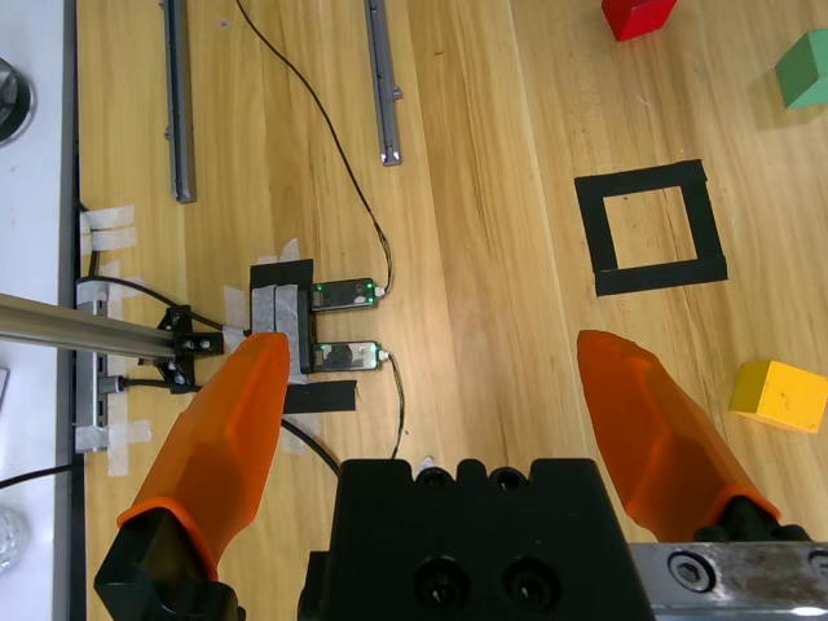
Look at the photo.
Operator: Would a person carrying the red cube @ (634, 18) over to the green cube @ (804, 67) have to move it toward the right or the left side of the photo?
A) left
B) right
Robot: B) right
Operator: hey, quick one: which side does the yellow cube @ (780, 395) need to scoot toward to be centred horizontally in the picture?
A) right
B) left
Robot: B) left
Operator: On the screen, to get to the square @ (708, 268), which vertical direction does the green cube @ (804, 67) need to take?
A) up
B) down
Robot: B) down
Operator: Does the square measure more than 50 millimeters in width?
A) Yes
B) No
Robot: A) Yes
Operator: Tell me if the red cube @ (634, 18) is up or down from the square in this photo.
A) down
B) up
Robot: B) up
